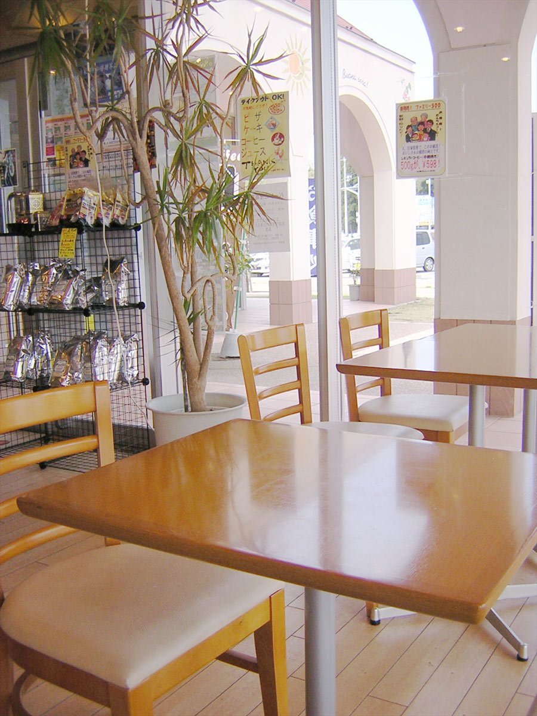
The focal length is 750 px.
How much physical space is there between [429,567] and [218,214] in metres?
2.58

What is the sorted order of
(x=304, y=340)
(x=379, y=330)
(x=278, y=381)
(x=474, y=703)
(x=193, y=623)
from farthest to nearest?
(x=278, y=381)
(x=379, y=330)
(x=304, y=340)
(x=474, y=703)
(x=193, y=623)

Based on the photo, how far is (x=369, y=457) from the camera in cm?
148

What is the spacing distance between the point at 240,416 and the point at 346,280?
1.17 metres

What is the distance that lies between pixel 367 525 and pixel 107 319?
11.3 feet

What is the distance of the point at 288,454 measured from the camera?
1537mm

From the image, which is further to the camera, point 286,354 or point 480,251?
point 286,354

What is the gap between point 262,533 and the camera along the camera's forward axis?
1.11 m

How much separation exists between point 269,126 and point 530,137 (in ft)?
4.79

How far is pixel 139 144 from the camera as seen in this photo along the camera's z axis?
11.1ft

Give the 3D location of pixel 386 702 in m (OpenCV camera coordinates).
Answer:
(0.31, 0.89, 1.95)

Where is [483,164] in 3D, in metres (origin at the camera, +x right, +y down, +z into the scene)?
(1.18, -1.07, 4.14)

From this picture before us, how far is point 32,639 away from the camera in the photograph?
138 centimetres

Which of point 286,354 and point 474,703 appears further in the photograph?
point 286,354

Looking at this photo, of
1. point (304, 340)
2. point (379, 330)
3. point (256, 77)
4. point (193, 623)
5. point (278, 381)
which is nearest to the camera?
point (193, 623)

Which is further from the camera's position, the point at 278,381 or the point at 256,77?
the point at 278,381

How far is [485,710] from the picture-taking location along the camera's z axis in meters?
1.90

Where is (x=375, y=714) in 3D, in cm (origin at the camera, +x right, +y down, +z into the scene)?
(27, 90, 190)

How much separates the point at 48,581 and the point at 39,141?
3.59 m

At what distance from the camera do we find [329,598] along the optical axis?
1.36m

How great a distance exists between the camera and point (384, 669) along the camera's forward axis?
2.11 metres

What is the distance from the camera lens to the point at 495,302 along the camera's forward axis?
4.29m

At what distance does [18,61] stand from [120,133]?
1.62 meters
